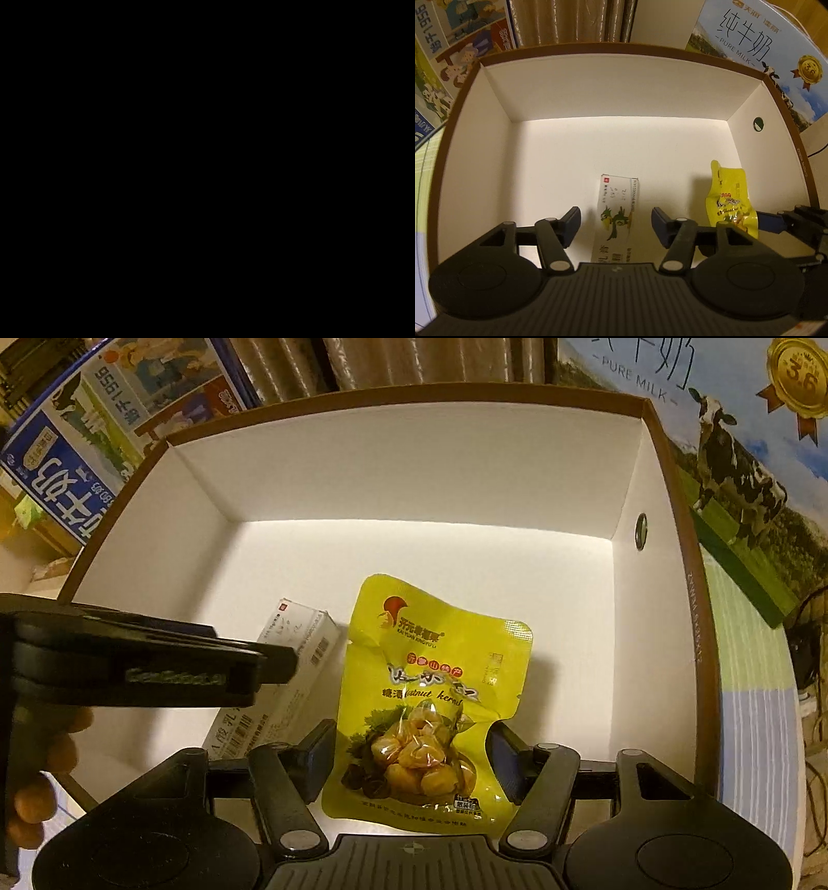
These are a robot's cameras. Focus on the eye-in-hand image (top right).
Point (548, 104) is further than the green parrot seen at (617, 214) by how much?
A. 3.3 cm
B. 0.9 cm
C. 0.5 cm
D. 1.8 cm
A. 3.3 cm
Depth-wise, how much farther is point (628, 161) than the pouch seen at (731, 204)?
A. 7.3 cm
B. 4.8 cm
A. 7.3 cm
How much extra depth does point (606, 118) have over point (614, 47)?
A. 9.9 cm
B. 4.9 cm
A. 9.9 cm
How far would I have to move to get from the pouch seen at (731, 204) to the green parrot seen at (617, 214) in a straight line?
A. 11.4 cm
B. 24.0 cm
A. 11.4 cm
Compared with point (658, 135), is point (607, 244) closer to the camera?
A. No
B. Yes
B. Yes
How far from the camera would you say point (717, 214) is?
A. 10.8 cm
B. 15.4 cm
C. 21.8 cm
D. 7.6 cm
B. 15.4 cm
